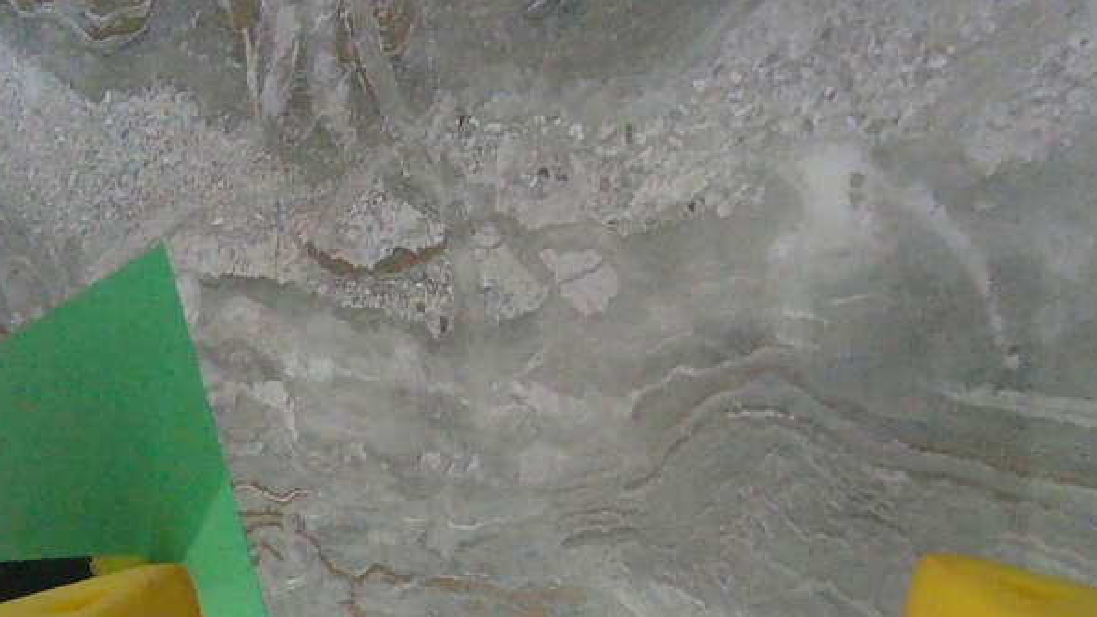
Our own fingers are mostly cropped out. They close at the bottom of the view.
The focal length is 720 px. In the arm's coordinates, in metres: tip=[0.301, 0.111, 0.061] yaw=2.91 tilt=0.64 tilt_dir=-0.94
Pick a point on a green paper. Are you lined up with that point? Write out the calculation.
Green paper: pixel (85, 442)
Where the gripper would land, going straight down: (676, 504)
Error right in the picture ≈ -0.189 m
Error up in the picture ≈ -0.004 m
Picture right, in the arm's axes = (cos(yaw), sin(yaw)) = (cos(2.91), sin(2.91)) = (-0.973, 0.230)
Picture up, in the arm's axes = (-sin(yaw), cos(yaw)) = (-0.230, -0.973)
Move = error right × picture right + error up × picture up = -0.189 × (-0.973, 0.230) + (-0.004) × (-0.230, -0.973) = (0.185, -0.040) m
Goal = tip + move = (0.301, 0.111) + (0.185, -0.040) = (0.486, 0.071) m
Length of the move = √(0.185² + (-0.040)²) = 0.189 m
Lined up (within 0.02 m)? 0.189 ≥ 0.02, so no
